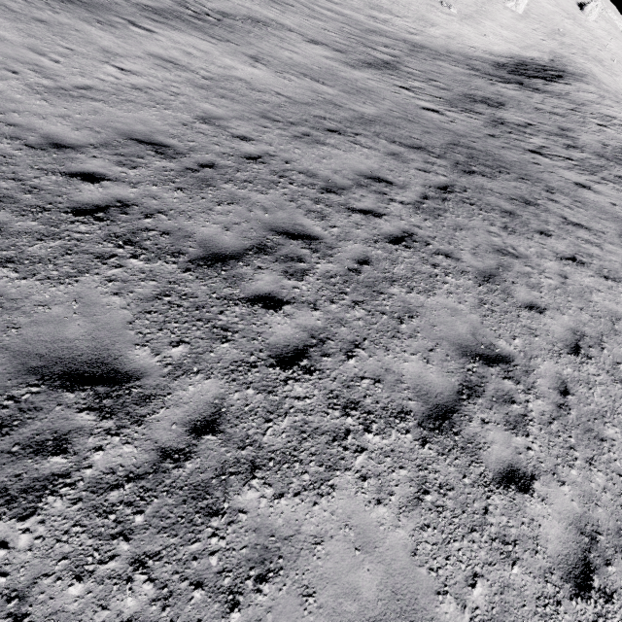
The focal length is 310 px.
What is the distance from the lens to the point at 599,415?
205 inches

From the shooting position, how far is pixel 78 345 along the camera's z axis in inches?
141

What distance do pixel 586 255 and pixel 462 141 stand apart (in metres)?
7.36

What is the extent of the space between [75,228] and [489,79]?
3689cm

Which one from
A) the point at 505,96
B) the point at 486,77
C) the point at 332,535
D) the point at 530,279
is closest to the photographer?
the point at 332,535

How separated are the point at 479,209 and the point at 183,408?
31.5ft

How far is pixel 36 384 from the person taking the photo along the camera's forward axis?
3.20 meters

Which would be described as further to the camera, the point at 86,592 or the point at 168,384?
the point at 168,384

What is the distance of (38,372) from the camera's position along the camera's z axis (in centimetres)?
328

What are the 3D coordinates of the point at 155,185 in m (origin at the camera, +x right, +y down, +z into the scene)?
(-2.99, -2.42, 5.97)

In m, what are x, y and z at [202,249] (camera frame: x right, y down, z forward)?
(-1.80, -1.02, 5.16)

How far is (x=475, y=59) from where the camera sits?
36719mm

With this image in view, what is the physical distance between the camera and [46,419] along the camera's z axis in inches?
119

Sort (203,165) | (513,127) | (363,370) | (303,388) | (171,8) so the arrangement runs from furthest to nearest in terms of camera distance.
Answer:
(513,127), (171,8), (203,165), (363,370), (303,388)

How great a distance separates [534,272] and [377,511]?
285 inches

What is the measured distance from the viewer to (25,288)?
3.87m

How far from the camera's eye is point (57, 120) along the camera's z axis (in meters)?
6.50

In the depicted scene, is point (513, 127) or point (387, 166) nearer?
point (387, 166)

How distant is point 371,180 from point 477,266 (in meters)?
3.73

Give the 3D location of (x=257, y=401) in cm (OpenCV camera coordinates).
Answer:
(-64, 108, 370)

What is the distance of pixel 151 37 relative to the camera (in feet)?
36.4

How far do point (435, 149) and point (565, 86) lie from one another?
37.2 meters

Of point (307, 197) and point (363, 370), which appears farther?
point (307, 197)
